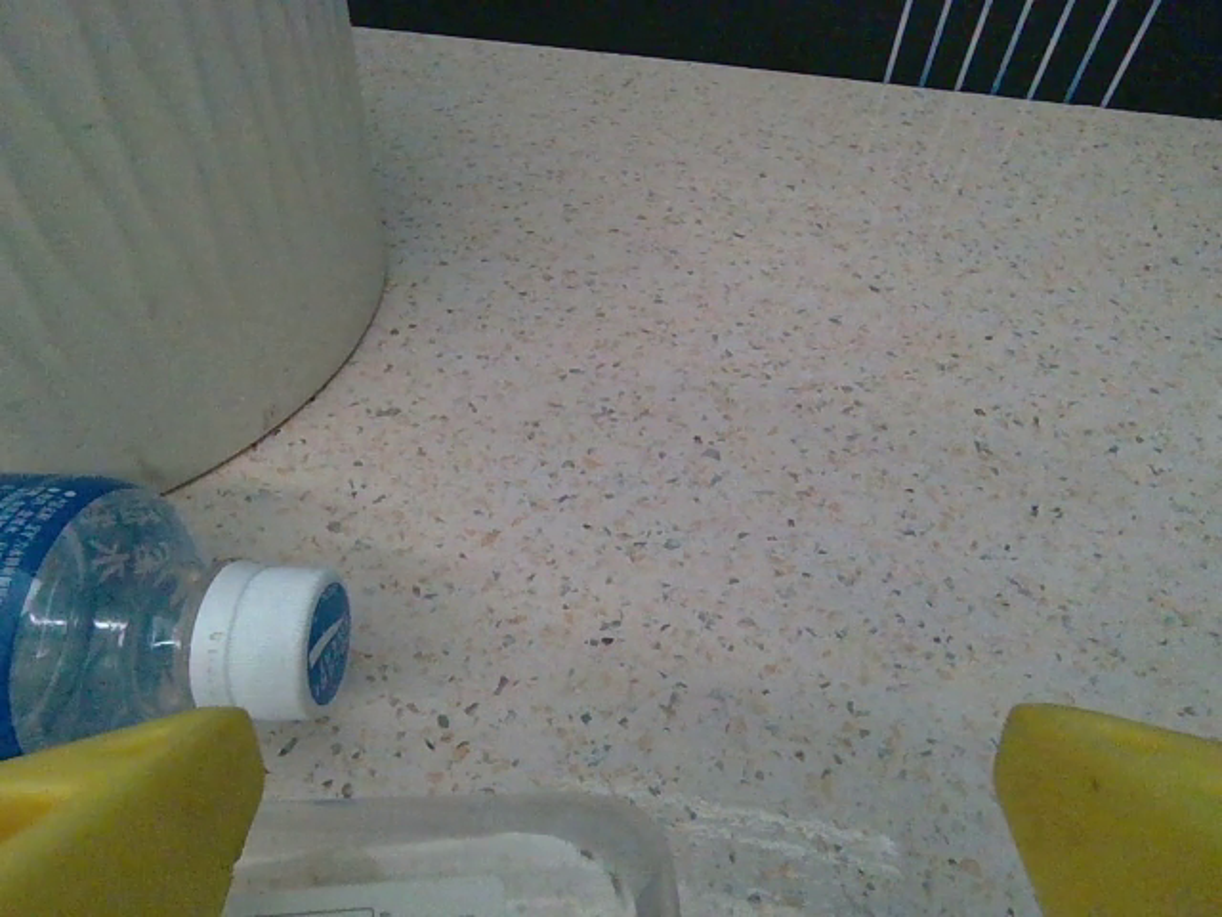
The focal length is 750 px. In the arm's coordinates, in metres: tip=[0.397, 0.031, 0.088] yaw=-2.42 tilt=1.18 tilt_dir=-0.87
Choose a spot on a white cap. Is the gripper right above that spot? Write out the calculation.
White cap: pixel (273, 625)
Spot straight below the gripper: (617, 808)
Error right in the image ≈ -0.064 m
Error up in the image ≈ 0.033 m
Image right, in the arm's axes = (cos(yaw), sin(yaw)) = (cos(-2.42), sin(-2.42)) = (-0.751, -0.661)
Image up, in the arm's axes = (-sin(yaw), cos(yaw)) = (0.661, -0.751)
Move = error right * image right + error up * image up = -0.064 * (-0.751, -0.661) + 0.033 * (0.661, -0.751) = (0.070, 0.018) m
Target = tip + move = (0.397, 0.031) + (0.070, 0.018) = (0.467, 0.049) m
Distance to move = sqrt(0.070^2 + 0.018^2) = 0.072 m
Lined up (within 0.02 m)? 0.072 >= 0.02, so no
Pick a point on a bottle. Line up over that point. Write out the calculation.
Bottle: pixel (125, 631)
Spot straight below the gripper: (617, 808)
Error right in the image ≈ -0.092 m
Error up in the image ≈ 0.033 m
Image right, in the arm's axes = (cos(yaw), sin(yaw)) = (cos(-2.42), sin(-2.42)) = (-0.751, -0.661)
Image up, in the arm's axes = (-sin(yaw), cos(yaw)) = (0.661, -0.751)
Move = error right * image right + error up * image up = -0.092 * (-0.751, -0.661) + 0.033 * (0.661, -0.751) = (0.091, 0.036) m
Target = tip + move = (0.397, 0.031) + (0.091, 0.036) = (0.488, 0.067) m
Distance to move = sqrt(0.091^2 + 0.036^2) = 0.098 m
Already lined up (within 0.02 m)? 0.098 >= 0.02, so no
